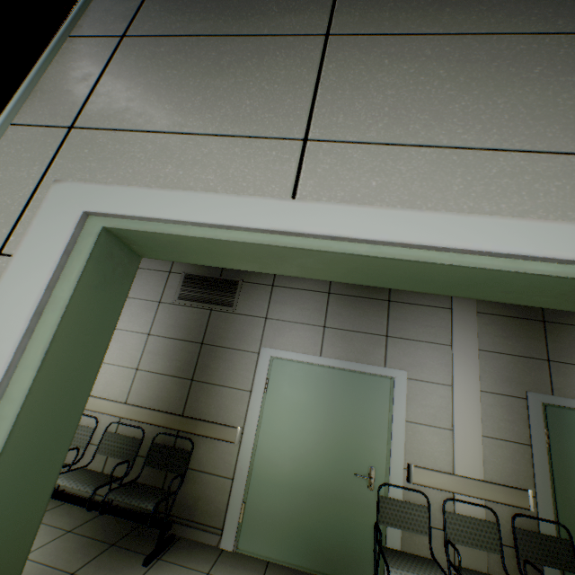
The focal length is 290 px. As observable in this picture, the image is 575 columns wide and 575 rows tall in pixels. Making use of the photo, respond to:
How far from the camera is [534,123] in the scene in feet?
2.60

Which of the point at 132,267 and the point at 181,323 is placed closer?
the point at 132,267

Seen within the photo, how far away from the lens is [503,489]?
3033 millimetres

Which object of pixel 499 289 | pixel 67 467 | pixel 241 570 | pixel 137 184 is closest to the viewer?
pixel 499 289

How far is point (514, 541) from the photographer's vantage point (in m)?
2.85

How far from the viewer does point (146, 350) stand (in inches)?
158

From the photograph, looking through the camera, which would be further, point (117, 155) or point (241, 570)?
point (241, 570)

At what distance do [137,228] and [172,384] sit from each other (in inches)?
139

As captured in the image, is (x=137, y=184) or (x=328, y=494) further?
(x=328, y=494)

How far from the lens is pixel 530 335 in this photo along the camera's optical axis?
357 centimetres

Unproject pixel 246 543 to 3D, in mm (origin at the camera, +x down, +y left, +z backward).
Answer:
(2770, 443, -3115)

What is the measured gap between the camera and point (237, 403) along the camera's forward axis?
3652mm

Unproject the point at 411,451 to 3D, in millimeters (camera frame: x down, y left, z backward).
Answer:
(1869, -1418, -3277)

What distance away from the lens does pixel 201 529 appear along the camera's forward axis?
322cm

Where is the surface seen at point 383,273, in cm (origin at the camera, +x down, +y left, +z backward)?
(-4, -26, -79)

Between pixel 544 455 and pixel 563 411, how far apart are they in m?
0.56

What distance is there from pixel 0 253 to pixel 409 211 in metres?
1.14

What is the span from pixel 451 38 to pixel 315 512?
3959 mm

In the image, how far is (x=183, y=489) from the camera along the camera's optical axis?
3383 mm

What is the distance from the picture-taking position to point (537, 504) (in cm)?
297

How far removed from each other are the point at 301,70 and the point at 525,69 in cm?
68

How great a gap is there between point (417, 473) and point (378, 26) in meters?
3.82

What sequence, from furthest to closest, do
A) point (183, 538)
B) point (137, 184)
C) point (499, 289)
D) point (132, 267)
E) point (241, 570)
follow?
point (183, 538) > point (241, 570) > point (132, 267) > point (137, 184) > point (499, 289)
